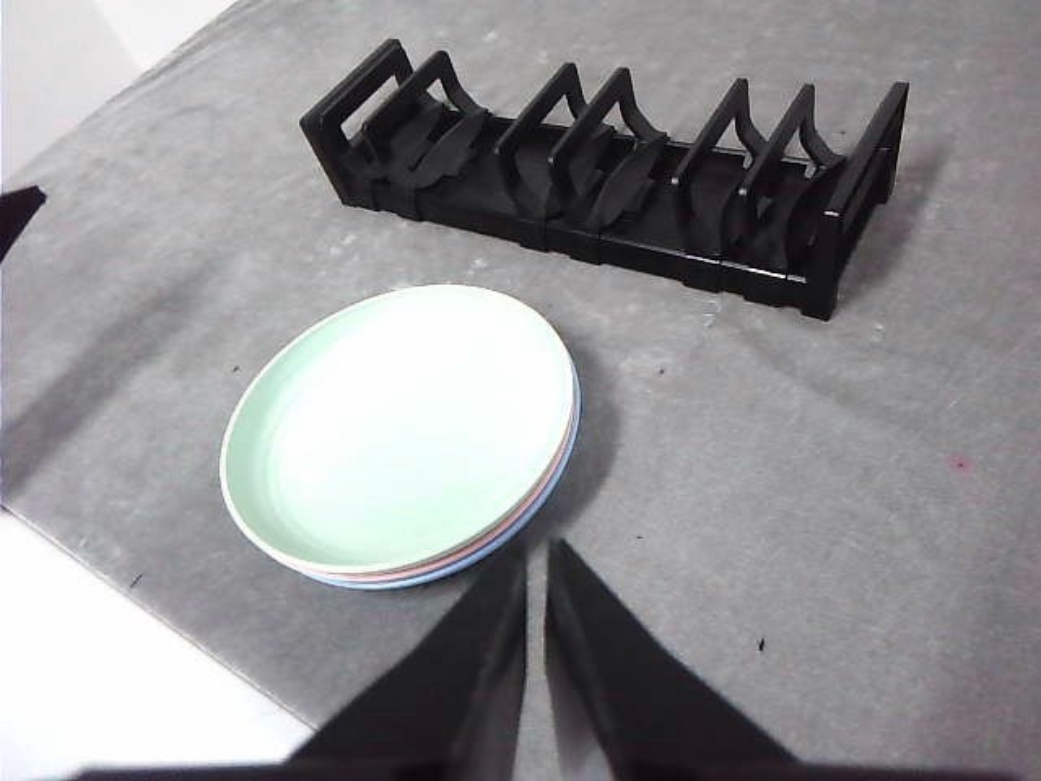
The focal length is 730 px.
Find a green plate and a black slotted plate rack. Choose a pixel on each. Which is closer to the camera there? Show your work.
Green plate: at (399, 420), depth ≈ 44.8 cm
Black slotted plate rack: at (602, 171), depth ≈ 51.9 cm
Comparison: 44.8 < 51.9
Closer: green plate
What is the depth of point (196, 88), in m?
0.82
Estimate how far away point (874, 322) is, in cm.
41.8
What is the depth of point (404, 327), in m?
0.48
